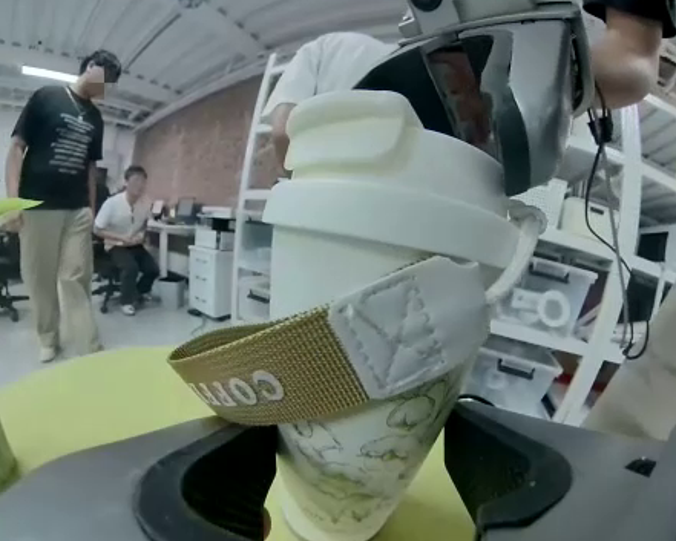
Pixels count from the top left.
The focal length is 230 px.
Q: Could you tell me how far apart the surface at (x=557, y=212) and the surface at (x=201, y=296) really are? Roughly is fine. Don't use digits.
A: Two hundred forty-nine centimetres
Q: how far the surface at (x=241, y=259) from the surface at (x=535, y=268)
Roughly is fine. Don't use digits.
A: One hundred fifty-five centimetres
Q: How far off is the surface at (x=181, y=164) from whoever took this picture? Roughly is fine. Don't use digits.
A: Two hundred ninety-three centimetres
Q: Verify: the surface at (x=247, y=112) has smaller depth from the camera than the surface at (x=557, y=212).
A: No
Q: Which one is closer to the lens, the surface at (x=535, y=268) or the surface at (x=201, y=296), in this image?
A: The surface at (x=535, y=268)
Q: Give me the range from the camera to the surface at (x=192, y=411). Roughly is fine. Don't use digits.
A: Eighteen centimetres
